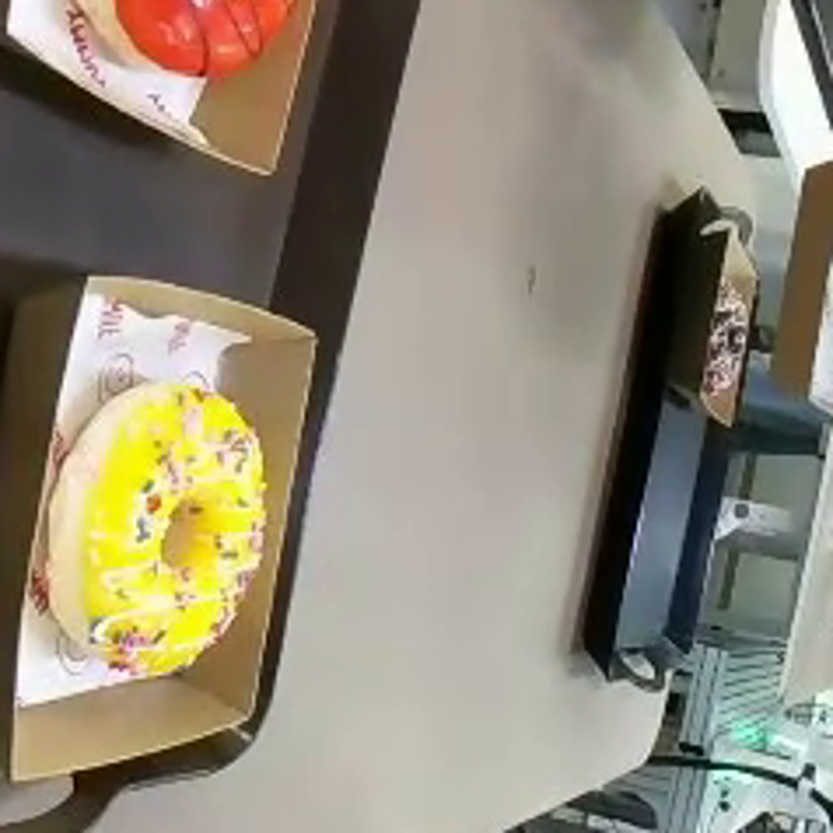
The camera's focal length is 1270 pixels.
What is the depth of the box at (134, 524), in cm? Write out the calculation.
Actual size ≈ 14.9 cm
Opposite edges: (96, 763), (172, 290)
Apparent size = √((172 - 96)² + (763 - 290)²) = 479 px
Depth = focal length × actual size / apparent size = 1270 × 14.9 / 479 = 39.5 cm
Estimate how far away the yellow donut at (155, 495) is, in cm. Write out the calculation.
Actual size ≈ 8.8 cm
Opposite edges: (97, 649), (216, 396)
Apparent size = √((216 - 97)² + (649 - 396)²) = 280 px
Depth = focal length × actual size / apparent size = 1270 × 8.8 / 280 = 39.9 cm
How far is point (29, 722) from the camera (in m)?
0.35
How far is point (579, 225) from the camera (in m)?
0.77
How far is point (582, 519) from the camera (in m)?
0.88
